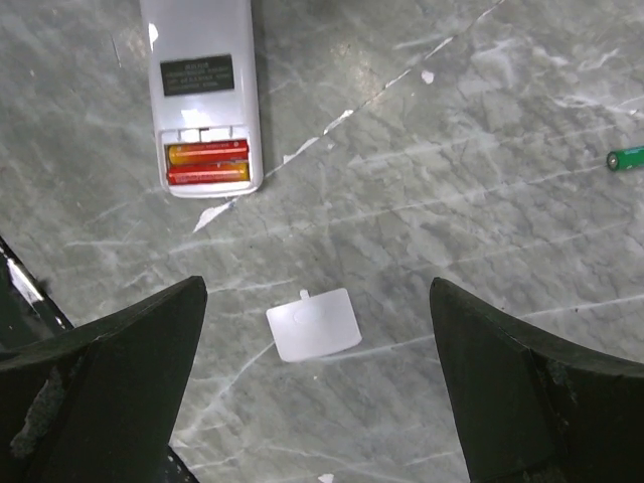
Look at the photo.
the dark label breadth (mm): 16
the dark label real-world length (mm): 37
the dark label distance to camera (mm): 194
